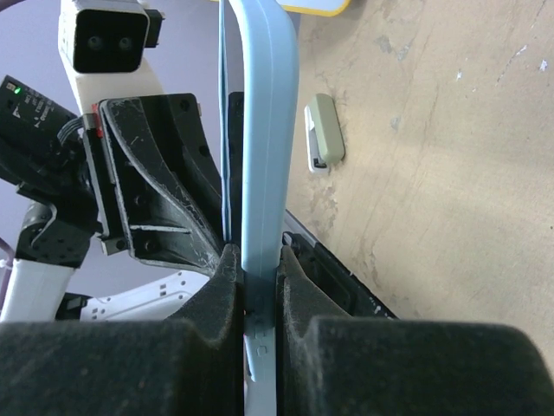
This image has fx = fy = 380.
> As seen in the photo, which lies farther from the camera: the spot at column 99, row 42 or the spot at column 373, row 82?
the spot at column 373, row 82
> the camera and the spot at column 283, row 31 less than 20cm apart? Answer yes or no.
yes
> From where this photo was taken, how far away is the spot at column 524, row 178 in centimeters? A rough figure will do.
25cm
